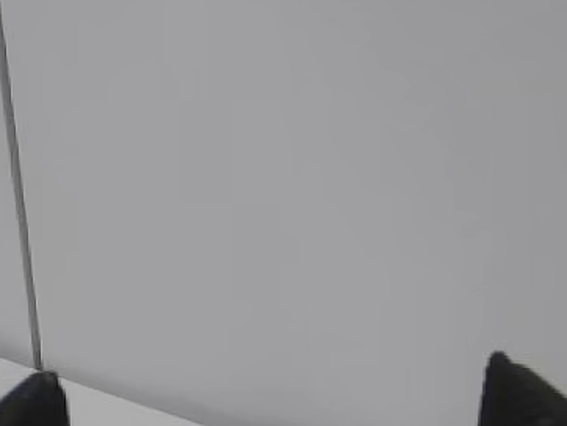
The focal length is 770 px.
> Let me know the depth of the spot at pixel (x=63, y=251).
The depth is 50.7 cm.
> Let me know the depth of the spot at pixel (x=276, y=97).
The depth is 39.6 cm.
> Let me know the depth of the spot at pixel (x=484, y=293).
The depth is 38.0 cm.
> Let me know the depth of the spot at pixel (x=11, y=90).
The depth is 47.8 cm.
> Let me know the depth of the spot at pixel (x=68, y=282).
The depth is 51.5 cm.
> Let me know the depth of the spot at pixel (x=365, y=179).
The depth is 38.9 cm.
